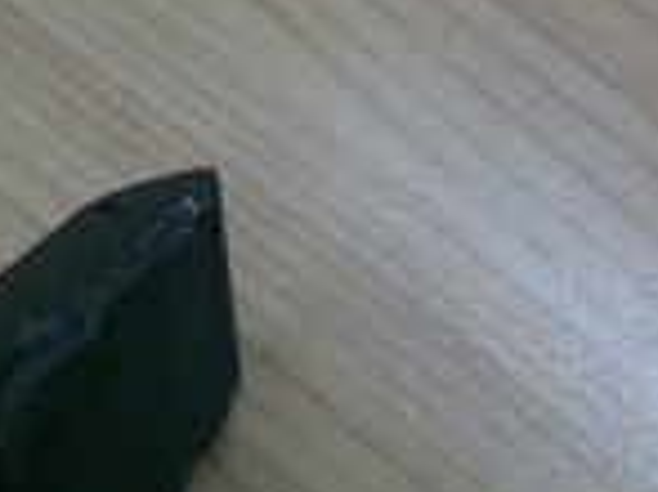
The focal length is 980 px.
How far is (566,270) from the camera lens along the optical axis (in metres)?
0.103

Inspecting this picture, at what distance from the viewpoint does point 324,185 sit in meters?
0.114

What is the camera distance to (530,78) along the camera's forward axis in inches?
4.46

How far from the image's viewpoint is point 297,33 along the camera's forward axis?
12.3 centimetres

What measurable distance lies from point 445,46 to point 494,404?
0.146 feet

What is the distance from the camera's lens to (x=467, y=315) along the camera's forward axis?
0.104 meters

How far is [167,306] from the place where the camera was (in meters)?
0.079

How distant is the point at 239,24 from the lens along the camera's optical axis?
12.5 centimetres

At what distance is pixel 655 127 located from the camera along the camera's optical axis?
107 millimetres

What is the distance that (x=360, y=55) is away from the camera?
12.0 cm

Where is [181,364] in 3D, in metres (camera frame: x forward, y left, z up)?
(0.082, 0.011, -0.009)

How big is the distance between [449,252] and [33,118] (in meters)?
0.053

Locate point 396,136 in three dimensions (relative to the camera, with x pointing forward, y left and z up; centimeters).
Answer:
(11.4, -0.8, 1.3)

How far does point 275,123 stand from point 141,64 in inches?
0.76

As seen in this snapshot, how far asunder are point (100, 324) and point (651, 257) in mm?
58

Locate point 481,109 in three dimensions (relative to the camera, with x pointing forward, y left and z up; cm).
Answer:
(11.3, -1.8, 1.6)

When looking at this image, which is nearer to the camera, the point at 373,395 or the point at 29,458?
the point at 29,458
